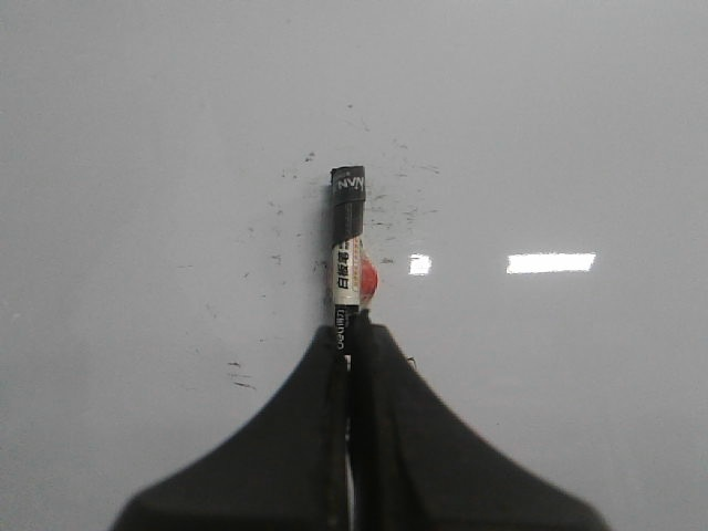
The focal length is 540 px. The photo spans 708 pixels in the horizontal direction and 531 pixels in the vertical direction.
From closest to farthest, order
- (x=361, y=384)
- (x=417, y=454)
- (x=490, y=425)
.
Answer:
(x=417, y=454)
(x=361, y=384)
(x=490, y=425)

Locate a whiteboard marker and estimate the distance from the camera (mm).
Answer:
(345, 258), 306 mm

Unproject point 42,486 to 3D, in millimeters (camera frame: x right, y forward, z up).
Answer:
(-186, 325, -146)

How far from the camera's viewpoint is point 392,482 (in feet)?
0.224

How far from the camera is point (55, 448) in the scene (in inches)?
12.87

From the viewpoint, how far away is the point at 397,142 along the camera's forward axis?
0.340 metres

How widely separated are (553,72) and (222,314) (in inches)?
10.03

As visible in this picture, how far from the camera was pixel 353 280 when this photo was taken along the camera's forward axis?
1.002ft

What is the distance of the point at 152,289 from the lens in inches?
13.16

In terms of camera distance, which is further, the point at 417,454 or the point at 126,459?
the point at 126,459

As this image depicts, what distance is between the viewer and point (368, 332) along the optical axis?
109 millimetres

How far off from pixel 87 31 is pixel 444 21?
22.8cm

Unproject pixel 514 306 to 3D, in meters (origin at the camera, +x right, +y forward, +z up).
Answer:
(0.096, 0.327, -0.040)

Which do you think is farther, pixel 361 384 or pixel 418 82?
pixel 418 82

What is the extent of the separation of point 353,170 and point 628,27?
0.200 m

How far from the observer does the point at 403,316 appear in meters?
0.328

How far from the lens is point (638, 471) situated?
314mm
